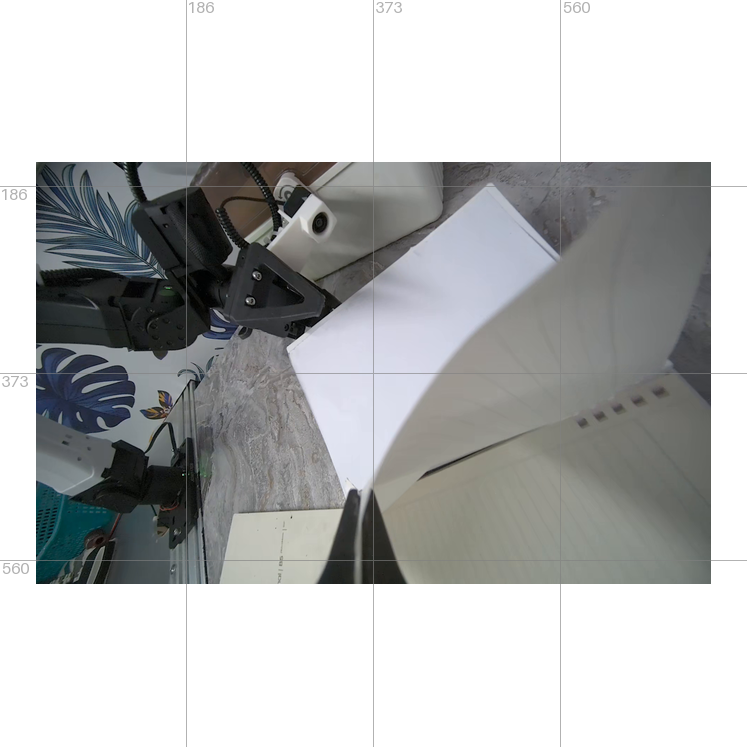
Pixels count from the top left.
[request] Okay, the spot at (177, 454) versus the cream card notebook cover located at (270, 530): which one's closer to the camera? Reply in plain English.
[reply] In the comparison between the spot at (177, 454) and the cream card notebook cover located at (270, 530), the closer to the camera is the cream card notebook cover located at (270, 530).
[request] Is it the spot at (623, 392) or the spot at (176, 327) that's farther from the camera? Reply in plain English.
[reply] Between the spot at (623, 392) and the spot at (176, 327), the more distant from the lens is the spot at (176, 327).
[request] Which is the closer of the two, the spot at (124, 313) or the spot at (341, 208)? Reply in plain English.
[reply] Of the spot at (124, 313) and the spot at (341, 208), the shallower in depth is the spot at (124, 313).
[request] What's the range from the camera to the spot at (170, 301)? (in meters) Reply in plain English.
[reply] Seen from the camera, the spot at (170, 301) lies at a depth of 0.224 m.
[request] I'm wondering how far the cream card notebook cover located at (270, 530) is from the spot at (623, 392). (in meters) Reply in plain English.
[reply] The real-world distance between the spot at (623, 392) and the cream card notebook cover located at (270, 530) is approximately 0.381 m.
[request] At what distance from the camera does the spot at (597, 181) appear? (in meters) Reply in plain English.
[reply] Along the camera's viewing axis, the spot at (597, 181) is 0.230 m out.
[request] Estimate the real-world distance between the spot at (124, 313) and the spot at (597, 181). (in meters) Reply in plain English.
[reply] The straight-line distance between the spot at (124, 313) and the spot at (597, 181) is 0.465 m.
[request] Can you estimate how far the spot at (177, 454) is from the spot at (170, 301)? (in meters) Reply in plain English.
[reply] The Euclidean distance from the spot at (170, 301) to the spot at (177, 454) measures 0.435 m.
